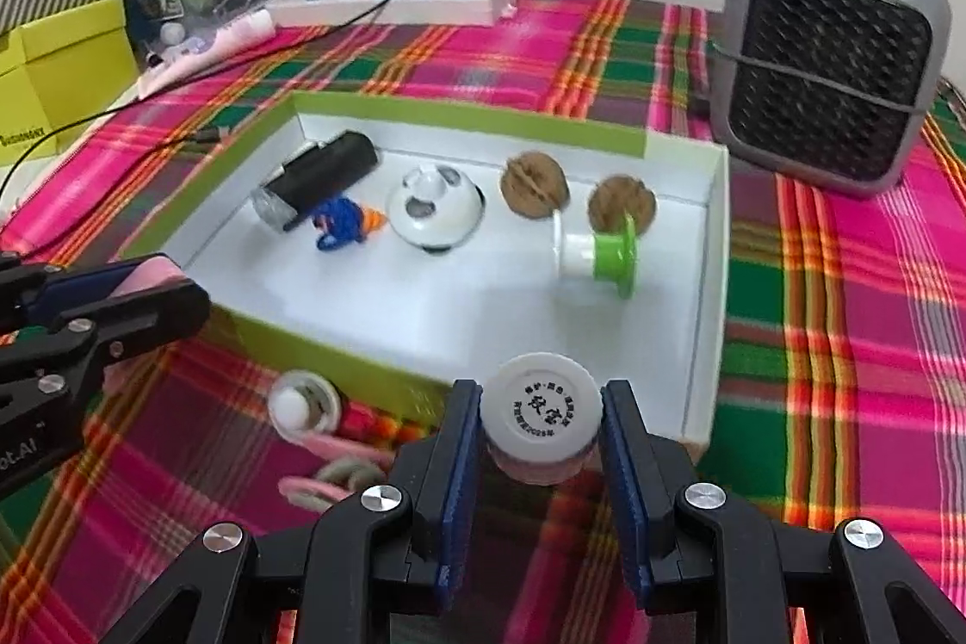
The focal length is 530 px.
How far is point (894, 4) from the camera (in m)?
0.176
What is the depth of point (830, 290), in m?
0.209
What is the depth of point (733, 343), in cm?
19.3
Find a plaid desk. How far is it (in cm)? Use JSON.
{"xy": [884, 341], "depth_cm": 19.1}
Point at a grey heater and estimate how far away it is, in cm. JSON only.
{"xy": [828, 52], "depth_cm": 20.7}
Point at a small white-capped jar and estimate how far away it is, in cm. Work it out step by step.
Pixel: (540, 407)
Opposite edges: (530, 480), (550, 353)
Size in pixels = sqrt((550 - 530)^2 + (480 - 353)^2) = 129 px
Actual size ≈ 2.8 cm
Distance = focal length * actual size / size in pixels = 530 * 2.8 / 129 = 11.5 cm
